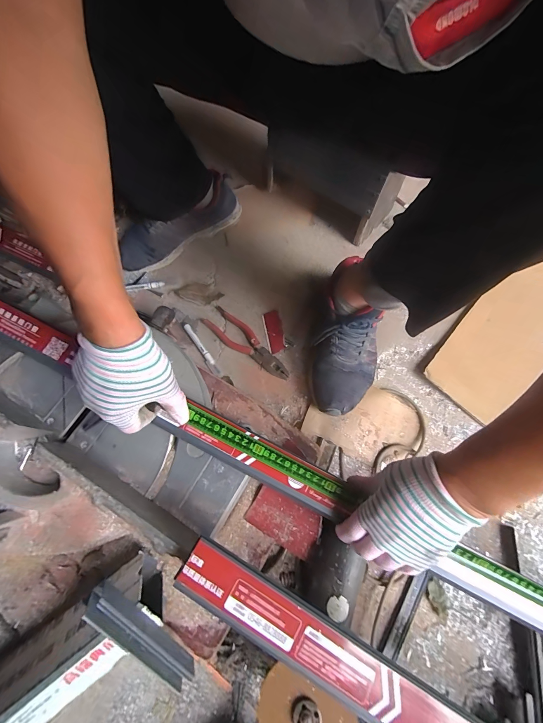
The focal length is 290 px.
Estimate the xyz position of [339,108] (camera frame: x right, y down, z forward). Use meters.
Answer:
(0.126, -0.467, 0.542)

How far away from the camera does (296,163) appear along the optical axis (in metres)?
0.597

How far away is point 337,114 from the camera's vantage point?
548 millimetres

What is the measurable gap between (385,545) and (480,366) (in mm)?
483

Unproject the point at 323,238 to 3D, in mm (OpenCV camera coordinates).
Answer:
(116, -276, 656)

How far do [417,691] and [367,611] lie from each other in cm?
16.2

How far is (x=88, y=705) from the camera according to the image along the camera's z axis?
1.214 feet

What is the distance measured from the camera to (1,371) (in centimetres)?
42.9

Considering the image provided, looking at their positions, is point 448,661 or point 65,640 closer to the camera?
point 65,640

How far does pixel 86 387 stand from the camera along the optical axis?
29.1cm

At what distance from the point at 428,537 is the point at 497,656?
29.4 centimetres

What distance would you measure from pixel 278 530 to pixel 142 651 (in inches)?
7.82

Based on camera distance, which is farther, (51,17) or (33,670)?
(33,670)

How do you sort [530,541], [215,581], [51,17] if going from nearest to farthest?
[51,17]
[215,581]
[530,541]

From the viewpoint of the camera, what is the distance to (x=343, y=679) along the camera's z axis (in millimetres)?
264

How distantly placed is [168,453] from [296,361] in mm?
274

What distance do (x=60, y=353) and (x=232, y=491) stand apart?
0.299 metres

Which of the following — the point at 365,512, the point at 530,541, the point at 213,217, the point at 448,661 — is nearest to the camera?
the point at 365,512

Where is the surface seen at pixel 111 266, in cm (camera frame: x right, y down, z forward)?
(-14.1, -8.4, 26.0)

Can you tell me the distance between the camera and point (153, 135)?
1.490 feet

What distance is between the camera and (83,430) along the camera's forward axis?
0.404m

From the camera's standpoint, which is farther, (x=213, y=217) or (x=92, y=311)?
(x=213, y=217)

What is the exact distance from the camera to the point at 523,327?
611mm
